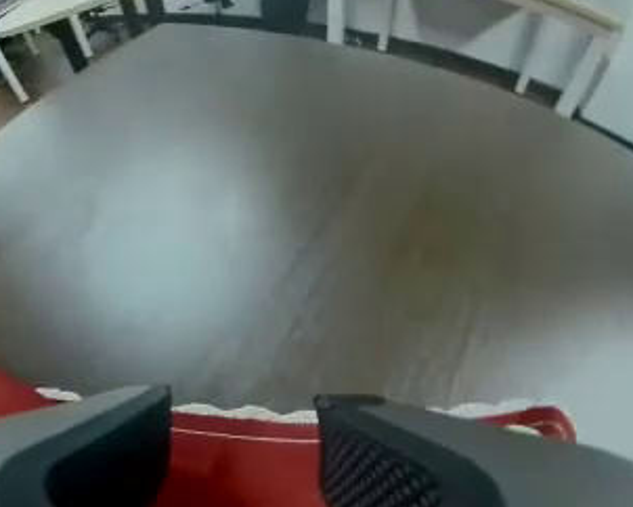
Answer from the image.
> For this image, determine the depth of the white-stitched hem at <244, 424>. [cm]
roughly 13.5 centimetres
> farther from camera: the spot at pixel <158, 53> or the spot at pixel <390, 390>?
the spot at pixel <158, 53>
> Along the viewing direction, how far away is the spot at pixel <472, 112>? [cm]
roughly 27.2 centimetres
> Please tell me whether the spot at pixel <390, 344> or the spot at pixel <363, 38> is farther from the camera.
the spot at pixel <363, 38>
> How far would I have to move to get from the white-stitched hem at <244, 424> to the spot at pixel <363, 38> in a straight line? [cm]
roughly 233.6 centimetres
> Depth to the spot at pixel <420, 179>, please. [cm]
roughly 22.5 centimetres
> what depth is the spot at pixel <468, 59> at
[cm]
roughly 176.4 centimetres
